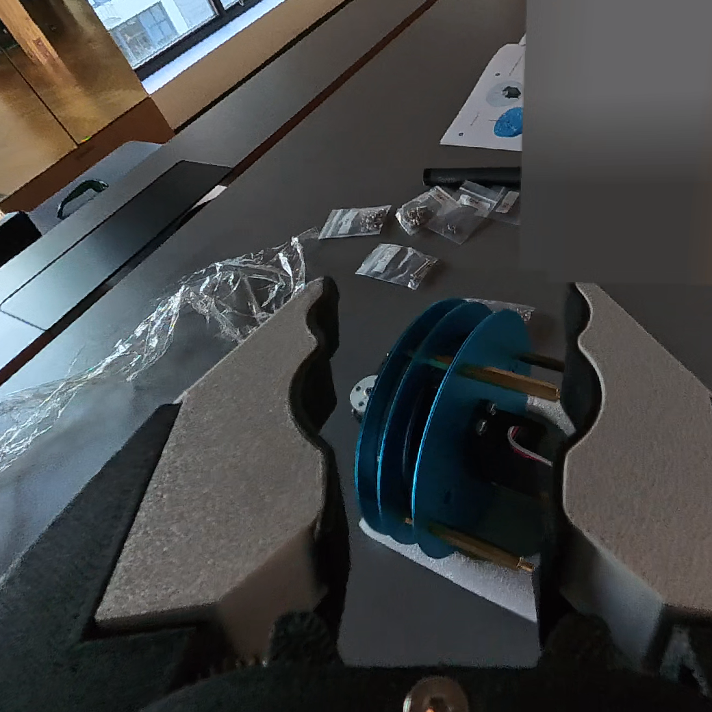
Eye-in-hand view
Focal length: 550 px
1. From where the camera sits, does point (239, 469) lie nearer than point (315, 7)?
yes
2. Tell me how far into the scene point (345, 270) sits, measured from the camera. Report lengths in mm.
467
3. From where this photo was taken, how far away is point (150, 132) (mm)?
3176
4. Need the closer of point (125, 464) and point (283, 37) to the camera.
point (125, 464)
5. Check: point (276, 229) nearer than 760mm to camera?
yes
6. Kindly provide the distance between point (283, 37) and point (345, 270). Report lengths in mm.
4244
